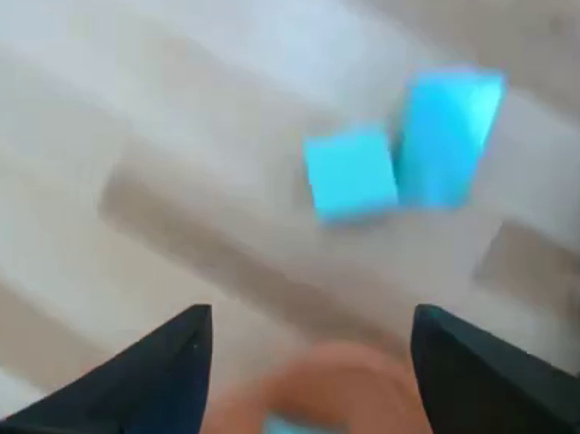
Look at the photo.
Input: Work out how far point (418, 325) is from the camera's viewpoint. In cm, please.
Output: Estimated at 10.2 centimeters.
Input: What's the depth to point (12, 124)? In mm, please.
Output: 217 millimeters, roughly.
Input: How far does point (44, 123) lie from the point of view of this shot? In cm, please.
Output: Maybe 21.6 centimeters.
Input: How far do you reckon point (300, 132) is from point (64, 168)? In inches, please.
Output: Estimated: 4.2 inches.
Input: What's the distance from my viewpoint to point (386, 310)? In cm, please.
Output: The depth is 20.9 centimeters.
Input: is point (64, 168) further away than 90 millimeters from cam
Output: Yes.
